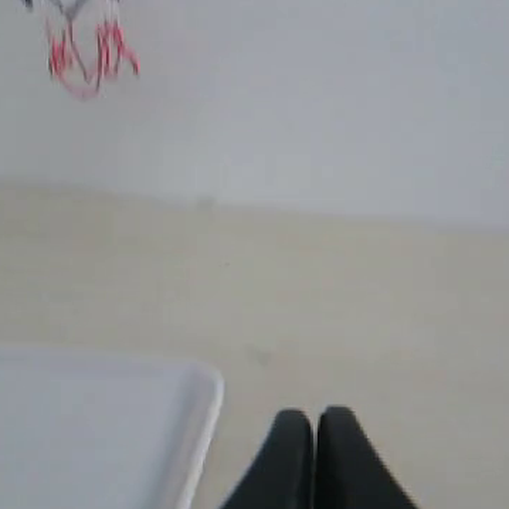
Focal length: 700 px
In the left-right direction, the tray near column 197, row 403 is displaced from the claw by 7.4cm left.
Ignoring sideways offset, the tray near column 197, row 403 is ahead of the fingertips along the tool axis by 28.9cm.
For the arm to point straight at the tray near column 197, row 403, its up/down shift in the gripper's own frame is 16.2cm down.
